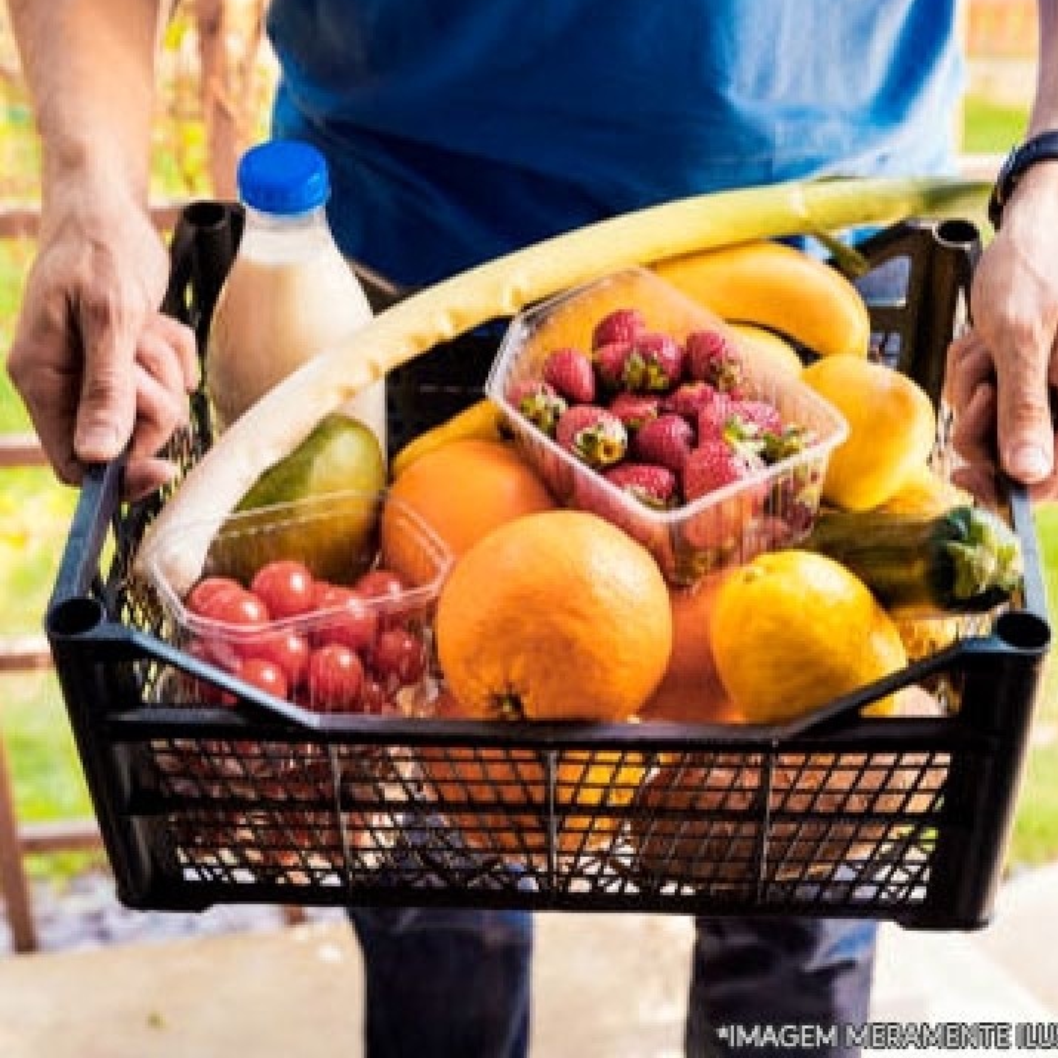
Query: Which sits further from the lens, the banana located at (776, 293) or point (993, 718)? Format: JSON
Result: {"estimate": "banana located at (776, 293)"}
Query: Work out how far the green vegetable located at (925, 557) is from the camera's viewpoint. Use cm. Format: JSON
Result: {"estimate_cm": 111.2}
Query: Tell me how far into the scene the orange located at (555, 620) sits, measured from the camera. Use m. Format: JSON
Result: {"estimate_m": 1.072}
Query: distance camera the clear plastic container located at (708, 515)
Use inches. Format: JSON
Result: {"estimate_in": 44.9}
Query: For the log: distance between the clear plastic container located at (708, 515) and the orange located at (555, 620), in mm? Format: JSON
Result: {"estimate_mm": 102}
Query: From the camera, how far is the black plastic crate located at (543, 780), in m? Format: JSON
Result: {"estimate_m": 1.079}
